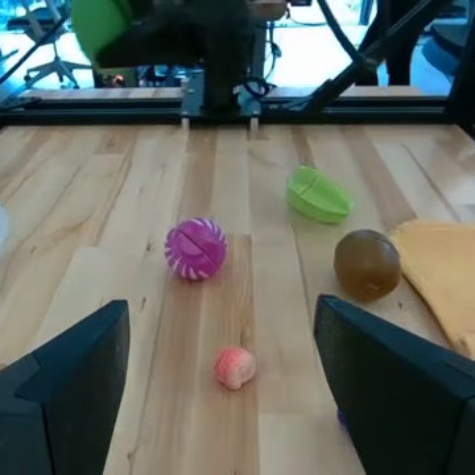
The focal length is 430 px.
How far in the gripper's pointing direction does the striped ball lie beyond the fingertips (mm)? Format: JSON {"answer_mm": 250}
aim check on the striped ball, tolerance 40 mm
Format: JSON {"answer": false}
